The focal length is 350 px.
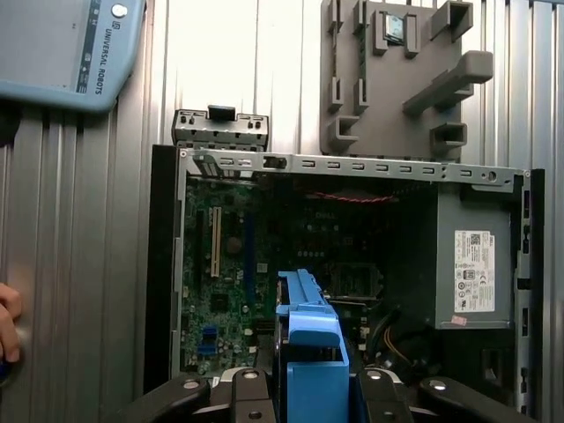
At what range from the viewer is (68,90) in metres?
0.405

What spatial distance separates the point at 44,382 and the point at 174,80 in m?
0.411

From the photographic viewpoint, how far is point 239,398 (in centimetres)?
9.3

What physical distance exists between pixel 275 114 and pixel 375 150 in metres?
0.147

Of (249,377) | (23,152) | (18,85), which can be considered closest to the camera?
(249,377)

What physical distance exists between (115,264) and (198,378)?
0.382 metres

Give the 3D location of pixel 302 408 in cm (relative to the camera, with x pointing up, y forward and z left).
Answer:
(-6.3, 11.3, -0.7)

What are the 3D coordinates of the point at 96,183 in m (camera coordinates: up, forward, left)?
(0.041, 0.436, 0.234)

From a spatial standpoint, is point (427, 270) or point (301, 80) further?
point (301, 80)

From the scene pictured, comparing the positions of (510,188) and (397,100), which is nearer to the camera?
(510,188)

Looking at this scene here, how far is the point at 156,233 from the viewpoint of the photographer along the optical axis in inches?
10.91

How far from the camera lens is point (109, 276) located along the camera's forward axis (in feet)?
1.430

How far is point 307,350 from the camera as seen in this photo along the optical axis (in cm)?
12.0

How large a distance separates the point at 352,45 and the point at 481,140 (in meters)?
0.236

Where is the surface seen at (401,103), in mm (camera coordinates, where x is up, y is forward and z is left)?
(158, 485, -167)

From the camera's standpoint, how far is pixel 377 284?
439 mm

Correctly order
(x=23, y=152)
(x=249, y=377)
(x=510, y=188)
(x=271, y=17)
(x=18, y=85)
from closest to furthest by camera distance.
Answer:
(x=249, y=377) → (x=510, y=188) → (x=18, y=85) → (x=23, y=152) → (x=271, y=17)

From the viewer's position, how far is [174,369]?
0.930 feet

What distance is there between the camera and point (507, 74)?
1.702 ft

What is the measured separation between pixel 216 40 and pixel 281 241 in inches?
11.02

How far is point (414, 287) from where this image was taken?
0.364 m

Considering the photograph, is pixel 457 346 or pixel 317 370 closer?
pixel 317 370

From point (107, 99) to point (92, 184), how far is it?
0.107 metres
